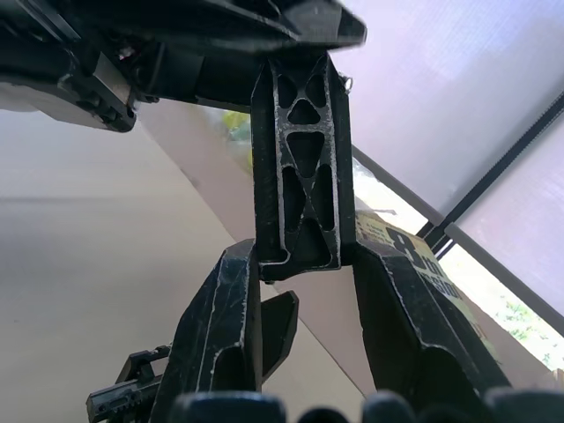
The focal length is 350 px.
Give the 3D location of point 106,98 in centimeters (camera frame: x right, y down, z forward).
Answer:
(-6.1, -3.8, 11.9)

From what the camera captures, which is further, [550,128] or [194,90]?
[550,128]

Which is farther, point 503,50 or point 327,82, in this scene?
point 503,50

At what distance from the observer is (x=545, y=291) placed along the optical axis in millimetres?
691

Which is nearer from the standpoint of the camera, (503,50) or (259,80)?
(259,80)

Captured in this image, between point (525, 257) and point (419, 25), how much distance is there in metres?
0.579

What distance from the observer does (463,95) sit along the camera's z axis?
2.585ft

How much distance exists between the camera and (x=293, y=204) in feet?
0.305

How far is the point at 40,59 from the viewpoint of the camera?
0.099 metres

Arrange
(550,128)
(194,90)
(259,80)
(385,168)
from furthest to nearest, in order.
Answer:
(385,168)
(550,128)
(194,90)
(259,80)

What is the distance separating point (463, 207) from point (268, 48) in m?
0.818

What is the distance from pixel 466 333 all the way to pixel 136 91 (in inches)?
5.33

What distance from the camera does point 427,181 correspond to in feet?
2.723

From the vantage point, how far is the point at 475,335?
61 millimetres

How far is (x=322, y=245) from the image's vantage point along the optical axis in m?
0.094

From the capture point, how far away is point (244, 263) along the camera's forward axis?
78 mm

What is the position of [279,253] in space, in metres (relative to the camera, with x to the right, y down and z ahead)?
(-0.001, 0.012, 0.093)

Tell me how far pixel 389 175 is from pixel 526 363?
0.483m

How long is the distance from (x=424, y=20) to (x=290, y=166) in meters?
0.913

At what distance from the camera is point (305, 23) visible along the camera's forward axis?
3.39 inches

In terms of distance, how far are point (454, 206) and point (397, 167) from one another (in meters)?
0.159

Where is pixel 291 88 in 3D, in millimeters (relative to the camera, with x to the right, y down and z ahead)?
(2, -32, 92)

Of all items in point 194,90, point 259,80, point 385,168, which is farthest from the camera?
point 385,168
